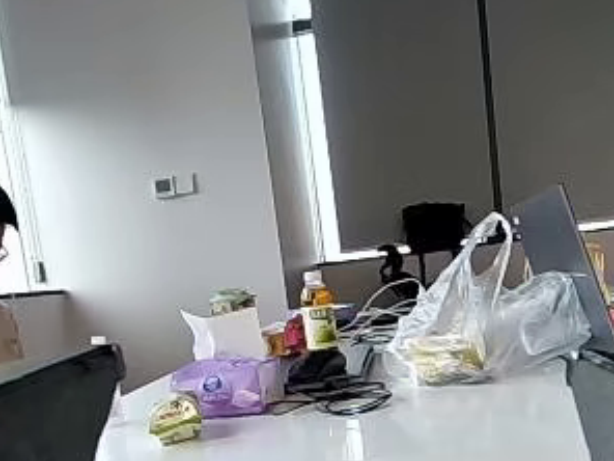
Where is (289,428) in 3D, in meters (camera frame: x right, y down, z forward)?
(-0.020, 0.213, 0.656)

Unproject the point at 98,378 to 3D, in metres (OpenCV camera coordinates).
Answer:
(-0.030, 0.022, 0.093)

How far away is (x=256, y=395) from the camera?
755 millimetres

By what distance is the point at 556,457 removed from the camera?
444 mm

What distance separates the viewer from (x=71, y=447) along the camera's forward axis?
84 millimetres

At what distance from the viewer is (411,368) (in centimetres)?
81.4

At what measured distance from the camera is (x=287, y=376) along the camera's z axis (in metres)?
0.84

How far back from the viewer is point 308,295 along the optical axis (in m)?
1.08

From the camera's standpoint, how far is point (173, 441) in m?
0.66

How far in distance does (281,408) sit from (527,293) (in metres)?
0.36

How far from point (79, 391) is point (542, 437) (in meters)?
0.50

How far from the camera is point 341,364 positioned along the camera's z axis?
2.859ft

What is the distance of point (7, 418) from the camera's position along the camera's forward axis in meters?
0.07

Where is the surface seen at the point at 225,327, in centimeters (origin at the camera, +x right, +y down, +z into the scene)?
(-10.4, 12.3, 79.9)
